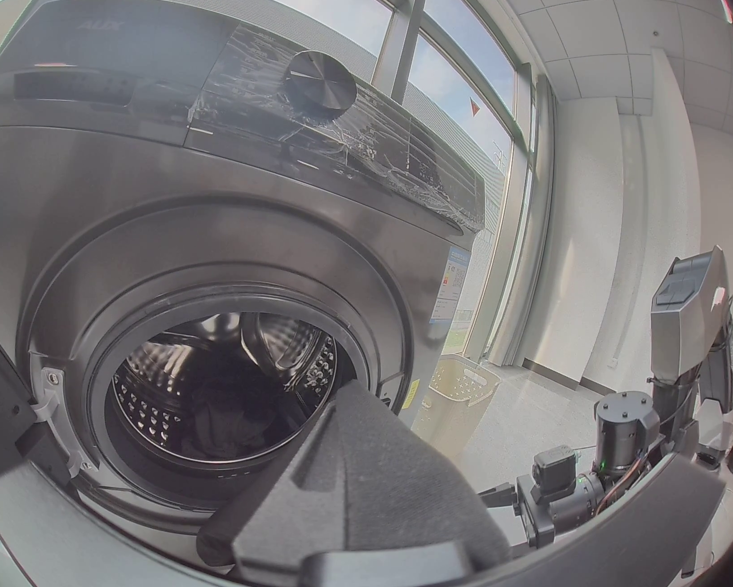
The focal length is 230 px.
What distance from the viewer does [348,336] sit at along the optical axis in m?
0.247

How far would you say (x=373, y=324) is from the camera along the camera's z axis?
27.0 centimetres

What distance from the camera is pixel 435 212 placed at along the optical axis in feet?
0.864

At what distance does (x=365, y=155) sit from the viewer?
18.2 cm

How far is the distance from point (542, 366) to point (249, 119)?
2.669 meters

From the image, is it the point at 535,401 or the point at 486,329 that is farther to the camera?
the point at 486,329

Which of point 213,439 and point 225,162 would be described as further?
point 213,439

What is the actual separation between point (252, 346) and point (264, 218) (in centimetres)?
39.7

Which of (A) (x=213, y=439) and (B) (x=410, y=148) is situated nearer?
(B) (x=410, y=148)

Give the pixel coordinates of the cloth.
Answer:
[374,472]

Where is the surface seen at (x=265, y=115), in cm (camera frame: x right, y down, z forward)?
(-6.9, -12.5, 12.8)

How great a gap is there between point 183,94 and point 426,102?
1312 millimetres

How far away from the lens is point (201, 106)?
0.334 feet

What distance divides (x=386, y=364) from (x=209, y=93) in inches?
13.07

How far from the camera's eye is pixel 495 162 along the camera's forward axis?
5.160 ft

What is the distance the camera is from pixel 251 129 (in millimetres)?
128

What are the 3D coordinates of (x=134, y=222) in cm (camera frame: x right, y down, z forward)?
(-15.4, -4.5, 10.6)

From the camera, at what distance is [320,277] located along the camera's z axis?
21.2cm
